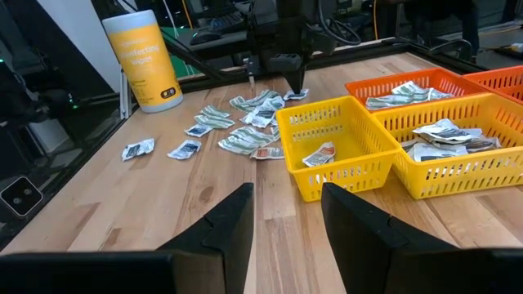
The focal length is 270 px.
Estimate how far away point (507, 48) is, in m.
2.853
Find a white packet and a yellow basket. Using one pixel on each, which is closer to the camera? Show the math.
White packet: pixel (140, 148), depth ≈ 47.7 cm
Yellow basket: pixel (335, 119), depth ≈ 38.7 cm
Compare the depths: 38.7 < 47.7
Closer: yellow basket
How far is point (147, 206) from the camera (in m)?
0.341
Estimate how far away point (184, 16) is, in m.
3.553
